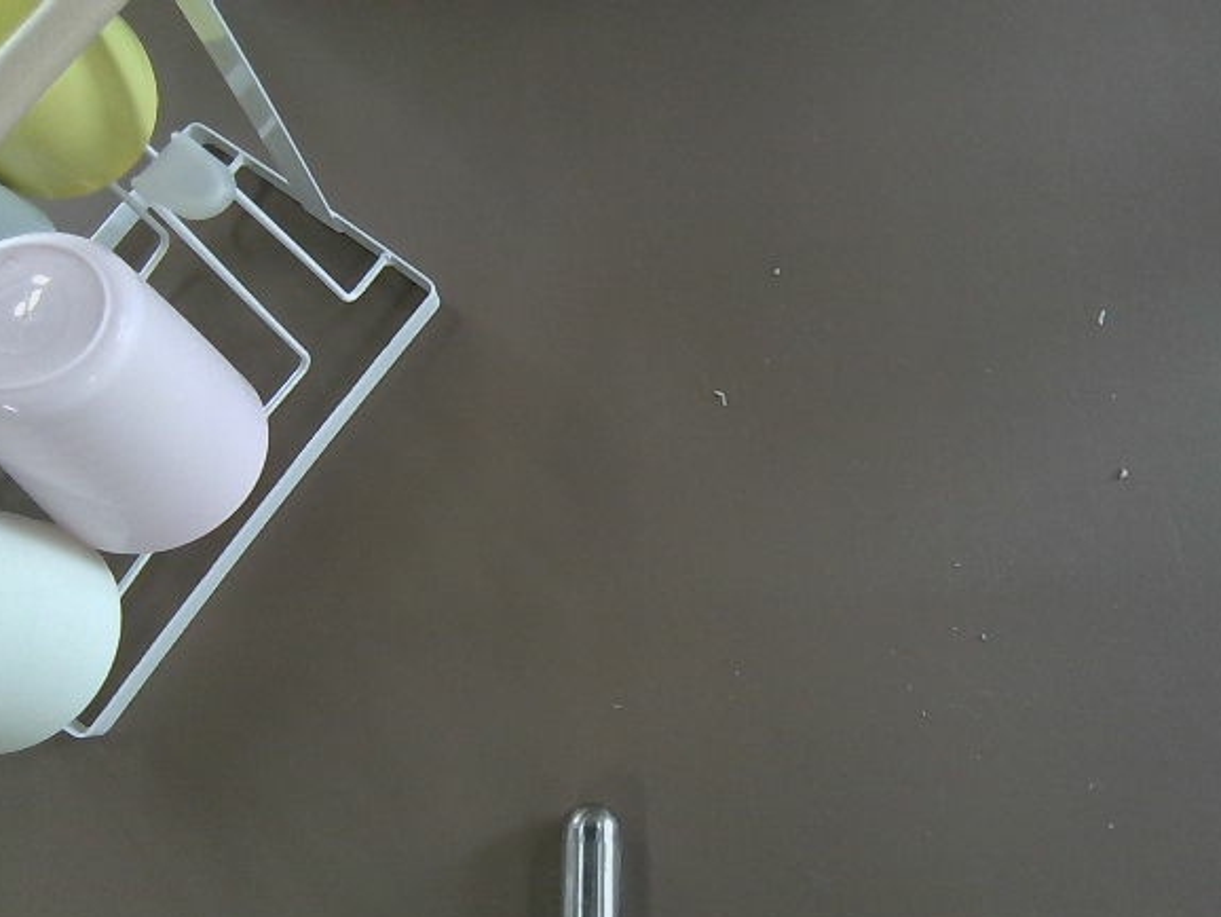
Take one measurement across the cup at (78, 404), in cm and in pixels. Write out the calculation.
Real size ~ 6.5 cm
Opposite edges: (9, 474), (175, 308)
Size in the image = sqrt((175 - 9)**2 + (474 - 308)**2) = 235 px
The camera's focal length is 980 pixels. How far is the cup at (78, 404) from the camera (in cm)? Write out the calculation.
Distance = focal length * real size / size in the image = 980 * 6.5 / 235 = 27.1 cm
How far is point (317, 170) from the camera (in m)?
0.438
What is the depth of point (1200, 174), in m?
0.456
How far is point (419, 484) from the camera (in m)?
0.415
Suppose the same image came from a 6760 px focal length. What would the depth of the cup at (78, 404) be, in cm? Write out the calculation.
Distance = focal length * real size / size in the image = 6760 * 6.5 / 235 = 187.0 cm
